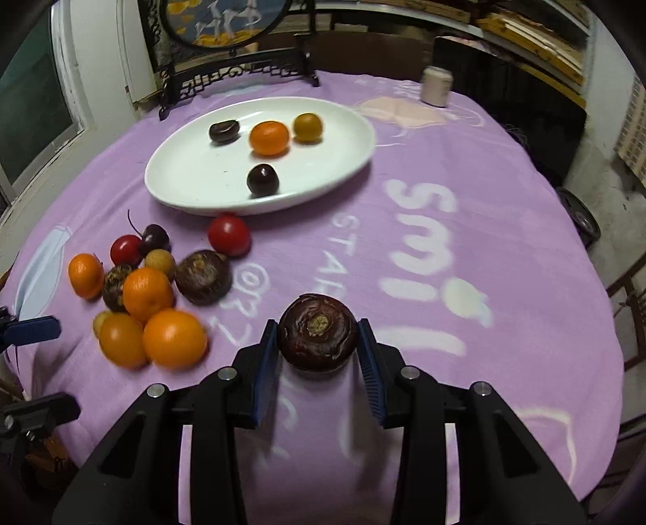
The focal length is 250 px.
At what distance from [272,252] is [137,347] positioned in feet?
0.389

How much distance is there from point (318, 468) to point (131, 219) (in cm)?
28.0

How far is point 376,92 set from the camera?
1.444ft

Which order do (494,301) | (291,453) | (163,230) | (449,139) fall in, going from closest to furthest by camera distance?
1. (291,453)
2. (494,301)
3. (163,230)
4. (449,139)

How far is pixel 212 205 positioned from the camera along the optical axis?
0.536ft

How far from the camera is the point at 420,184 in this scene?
23.0 centimetres

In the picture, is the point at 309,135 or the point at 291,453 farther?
the point at 309,135

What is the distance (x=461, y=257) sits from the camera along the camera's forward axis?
0.573 ft

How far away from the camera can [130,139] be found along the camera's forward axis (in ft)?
1.189

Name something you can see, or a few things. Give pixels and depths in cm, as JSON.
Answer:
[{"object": "white oval plate", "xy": [194, 178], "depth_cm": 23.5}, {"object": "purple printed cloth", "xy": [444, 225], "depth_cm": 19.5}, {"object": "small white jar", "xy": [437, 87], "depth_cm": 37.8}, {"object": "dark cherry", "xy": [263, 179], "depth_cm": 18.4}, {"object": "round painted screen", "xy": [226, 60], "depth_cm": 41.1}, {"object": "small yellow-orange fruit", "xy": [307, 127], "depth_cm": 24.6}]

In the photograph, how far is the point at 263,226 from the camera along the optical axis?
199 millimetres

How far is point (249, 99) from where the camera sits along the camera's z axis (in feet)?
1.388

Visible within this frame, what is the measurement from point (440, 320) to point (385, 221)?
9.3 centimetres

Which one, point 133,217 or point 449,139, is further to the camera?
point 449,139

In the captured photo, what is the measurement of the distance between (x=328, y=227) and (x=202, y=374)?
14.1 cm

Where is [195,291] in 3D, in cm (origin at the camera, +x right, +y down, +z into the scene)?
(-7.9, 1.7, 14.4)

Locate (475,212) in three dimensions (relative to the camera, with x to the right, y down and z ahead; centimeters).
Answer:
(15.2, -5.0, 20.6)

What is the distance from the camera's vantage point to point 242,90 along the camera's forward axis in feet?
1.585
